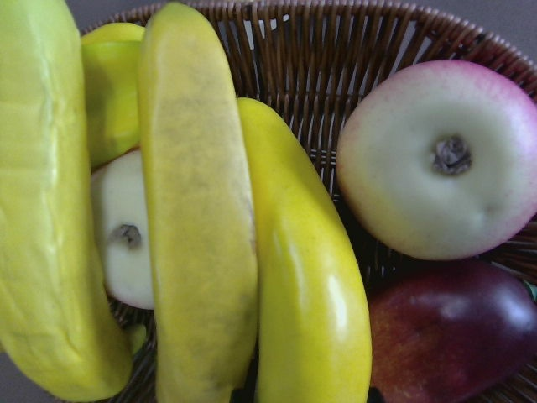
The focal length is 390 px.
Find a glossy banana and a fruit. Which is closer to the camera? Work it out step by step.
Glossy banana: at (198, 192), depth: about 11.2 cm
Fruit: at (437, 168), depth: about 13.6 cm
Depths: 11.2 < 13.6
Closer to the camera: glossy banana
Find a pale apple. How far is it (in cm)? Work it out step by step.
Pixel: (118, 191)
Edge pixels: (115, 160), (128, 303)
Apparent size = sqrt((128 - 115)^2 + (303 - 160)^2) = 144 px
True size: about 5.9 cm
Depth = focal length * true size / apparent size = 390 * 5.9 / 144 = 16.0 cm
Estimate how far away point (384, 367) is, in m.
0.161
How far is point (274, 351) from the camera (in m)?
0.112
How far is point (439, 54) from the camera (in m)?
0.178
